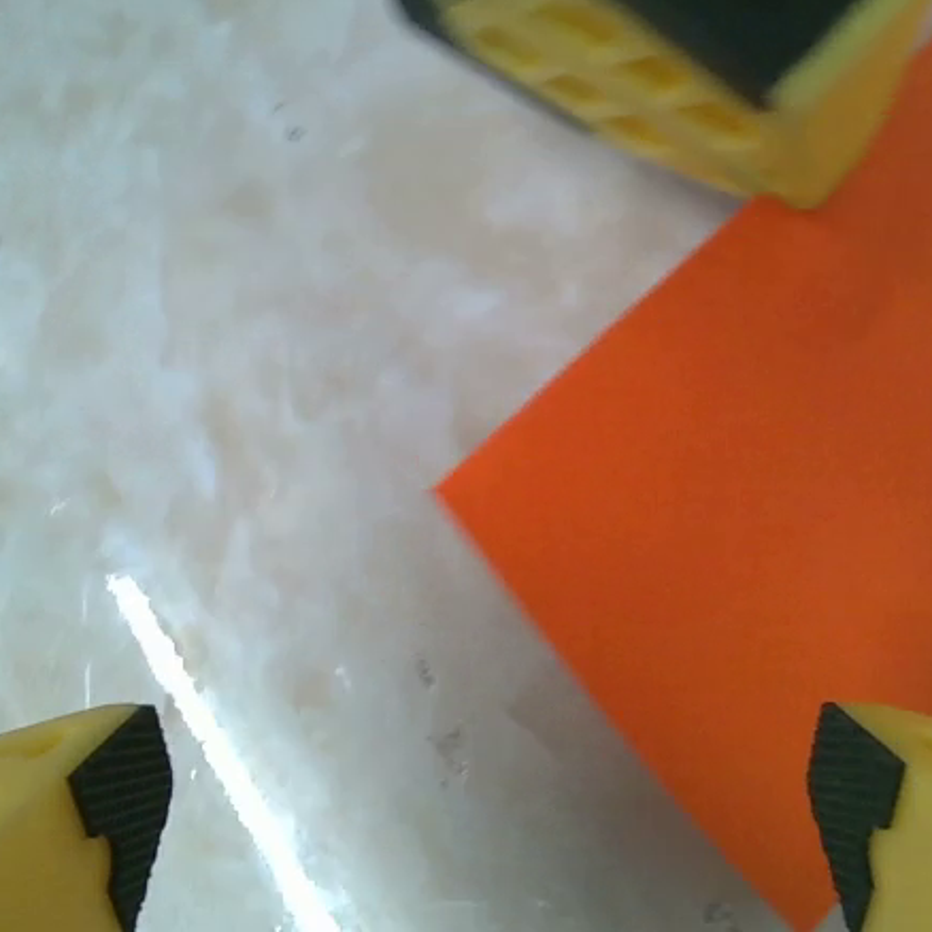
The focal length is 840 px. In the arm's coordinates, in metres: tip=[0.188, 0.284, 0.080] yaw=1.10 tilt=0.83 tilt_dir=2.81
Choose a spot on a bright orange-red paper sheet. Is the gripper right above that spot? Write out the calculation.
Bright orange-red paper sheet: at (850, 469)
Spot straight below the gripper: (544, 748)
Offset right in the picture: about 0.061 m
Offset up in the picture: about 0.051 m
Picture right, in the arm's axes = (cos(yaw), sin(yaw)) = (cos(1.10), sin(1.10)) = (0.454, 0.891)
Picture up, in the arm's axes = (-sin(yaw), cos(yaw)) = (-0.891, 0.454)
Move = offset right * picture right + offset up * picture up = 0.061 * (0.454, 0.891) + 0.051 * (-0.891, 0.454) = (-0.018, 0.078) m
Goal = tip + move = (0.188, 0.284) + (-0.018, 0.078) = (0.170, 0.362) m
Distance to move = sqrt((-0.018)^2 + 0.078^2) = 0.080 m
Lined up (within 0.02 m)? 0.080 >= 0.02, so no
